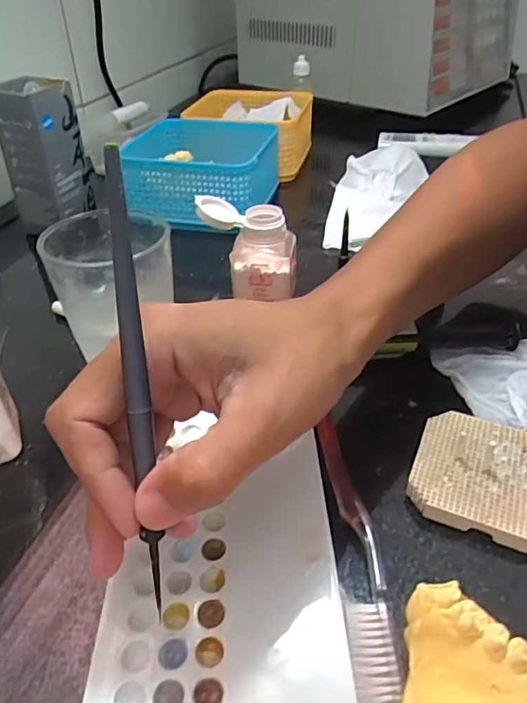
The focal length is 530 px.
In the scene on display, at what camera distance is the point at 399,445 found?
284 millimetres

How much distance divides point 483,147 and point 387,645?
0.272 meters

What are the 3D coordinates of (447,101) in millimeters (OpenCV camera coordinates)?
(274, -373, 789)

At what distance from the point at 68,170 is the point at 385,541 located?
43.5 centimetres

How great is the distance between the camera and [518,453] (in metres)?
0.264

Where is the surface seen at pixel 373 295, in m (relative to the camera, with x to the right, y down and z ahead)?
(0.048, -0.025, 0.232)

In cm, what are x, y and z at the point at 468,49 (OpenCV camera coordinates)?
(31.4, -46.4, 81.1)

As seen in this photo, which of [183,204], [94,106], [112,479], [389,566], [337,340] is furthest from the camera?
[94,106]

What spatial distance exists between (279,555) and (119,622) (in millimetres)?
68

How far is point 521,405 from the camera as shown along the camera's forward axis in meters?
0.296

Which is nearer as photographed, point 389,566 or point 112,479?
point 112,479

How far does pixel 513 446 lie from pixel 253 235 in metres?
0.205

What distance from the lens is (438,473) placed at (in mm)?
257

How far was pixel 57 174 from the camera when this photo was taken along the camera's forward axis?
0.488 metres

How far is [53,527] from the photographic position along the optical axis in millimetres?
248

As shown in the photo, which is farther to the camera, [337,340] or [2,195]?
[2,195]

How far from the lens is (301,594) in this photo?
21.3 cm

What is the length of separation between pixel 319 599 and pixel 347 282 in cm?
13.2

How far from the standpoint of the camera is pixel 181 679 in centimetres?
18.8

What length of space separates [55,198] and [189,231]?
0.432ft

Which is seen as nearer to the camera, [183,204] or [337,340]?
[337,340]

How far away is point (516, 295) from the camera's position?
400mm

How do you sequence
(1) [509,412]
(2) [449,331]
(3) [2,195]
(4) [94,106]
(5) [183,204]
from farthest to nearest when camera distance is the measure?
(4) [94,106], (3) [2,195], (5) [183,204], (2) [449,331], (1) [509,412]
